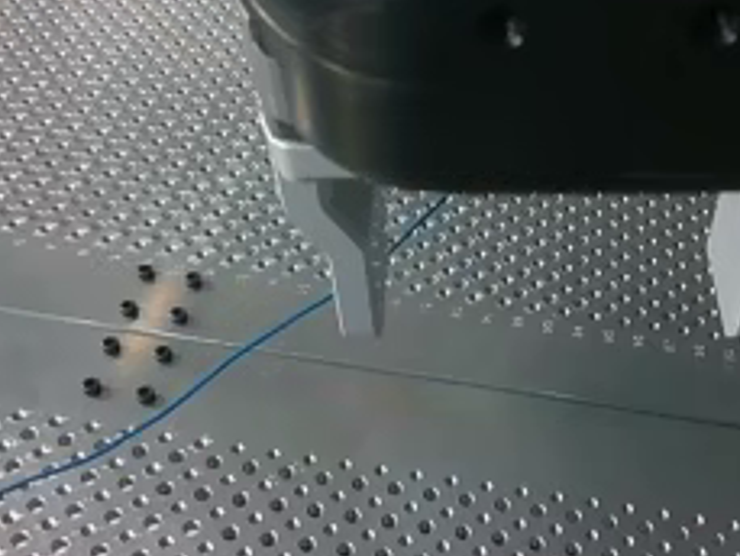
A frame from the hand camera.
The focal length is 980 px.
Measured from the camera, pixel (69, 389) is 576 millimeters away.
From the camera's viewpoint, the closer of pixel (189, 256) and pixel (218, 447) is pixel (218, 447).
From where the picture was taken, pixel (59, 434) is about 556 millimeters away.
